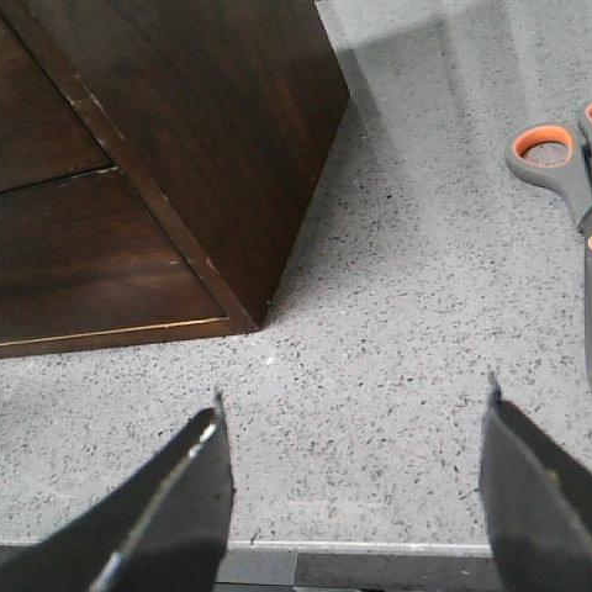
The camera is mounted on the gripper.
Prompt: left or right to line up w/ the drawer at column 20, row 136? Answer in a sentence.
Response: To center on the drawer at column 20, row 136, the arm must translate left.

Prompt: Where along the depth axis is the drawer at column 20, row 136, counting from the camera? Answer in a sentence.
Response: The range from the camera to the drawer at column 20, row 136 is 254 millimetres.

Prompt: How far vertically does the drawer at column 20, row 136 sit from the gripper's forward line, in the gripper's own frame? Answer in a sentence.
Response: The vertical component of the drawer at column 20, row 136's offset from the gripper axis, in the wrist image, is 39 millimetres up.

